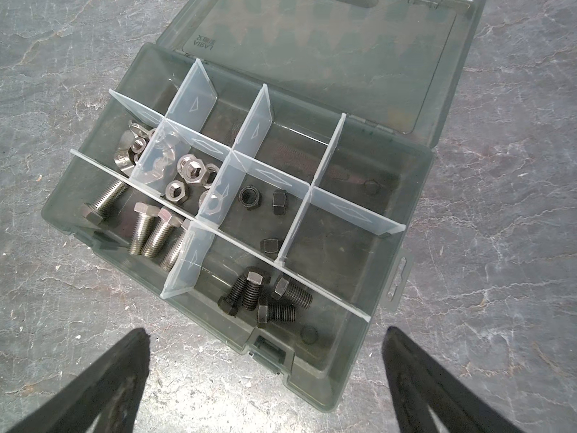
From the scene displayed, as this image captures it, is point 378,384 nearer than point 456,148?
Yes

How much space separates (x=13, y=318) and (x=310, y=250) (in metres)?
0.33

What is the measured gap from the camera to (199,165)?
23.1 centimetres

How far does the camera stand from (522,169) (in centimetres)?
24.2

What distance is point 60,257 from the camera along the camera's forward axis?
0.25 m

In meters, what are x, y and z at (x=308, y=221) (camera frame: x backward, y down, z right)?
(-0.241, 0.004, 0.018)

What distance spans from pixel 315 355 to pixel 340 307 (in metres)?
0.04

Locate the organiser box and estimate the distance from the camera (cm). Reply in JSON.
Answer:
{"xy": [315, 383], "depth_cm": 19.8}

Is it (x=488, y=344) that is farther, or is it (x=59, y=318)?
(x=59, y=318)

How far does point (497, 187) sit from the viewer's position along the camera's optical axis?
240mm

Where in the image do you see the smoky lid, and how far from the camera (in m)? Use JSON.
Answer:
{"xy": [337, 56], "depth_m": 0.272}

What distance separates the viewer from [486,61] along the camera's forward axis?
0.864 ft

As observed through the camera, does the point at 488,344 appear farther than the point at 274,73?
No

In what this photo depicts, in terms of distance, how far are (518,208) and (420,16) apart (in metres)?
0.21

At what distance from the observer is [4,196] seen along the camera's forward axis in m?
0.27

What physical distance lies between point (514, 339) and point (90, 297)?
0.39 metres

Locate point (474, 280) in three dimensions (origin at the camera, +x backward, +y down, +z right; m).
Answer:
(-0.227, 0.051, 0.158)

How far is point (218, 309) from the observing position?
8.87 inches

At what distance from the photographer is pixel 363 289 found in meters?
0.22
